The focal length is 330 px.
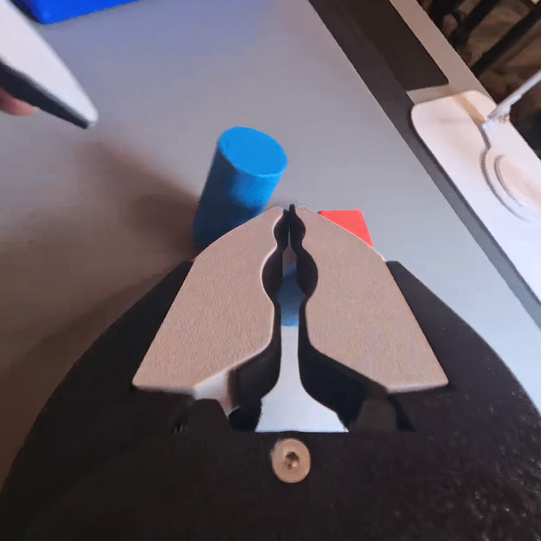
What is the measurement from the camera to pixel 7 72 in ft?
0.305

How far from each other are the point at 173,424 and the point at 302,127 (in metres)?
0.218

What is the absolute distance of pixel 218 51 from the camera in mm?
225

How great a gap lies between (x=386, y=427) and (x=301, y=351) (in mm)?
23

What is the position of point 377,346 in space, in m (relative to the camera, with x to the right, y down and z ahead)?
(0.024, 0.016, 0.073)

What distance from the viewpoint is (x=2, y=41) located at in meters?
0.090

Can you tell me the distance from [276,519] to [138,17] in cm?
27.6

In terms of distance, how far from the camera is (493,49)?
4.416 ft

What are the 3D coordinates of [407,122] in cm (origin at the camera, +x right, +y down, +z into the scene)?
(12.7, -13.7, 28.0)

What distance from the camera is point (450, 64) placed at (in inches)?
13.80

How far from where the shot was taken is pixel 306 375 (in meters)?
0.078

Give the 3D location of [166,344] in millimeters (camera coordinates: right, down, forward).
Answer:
(-23, 15, 76)

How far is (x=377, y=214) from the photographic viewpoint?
230 mm

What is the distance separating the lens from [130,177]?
175 mm

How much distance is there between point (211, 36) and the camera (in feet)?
0.747

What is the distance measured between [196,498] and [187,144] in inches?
7.20

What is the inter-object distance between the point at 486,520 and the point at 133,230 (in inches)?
6.47
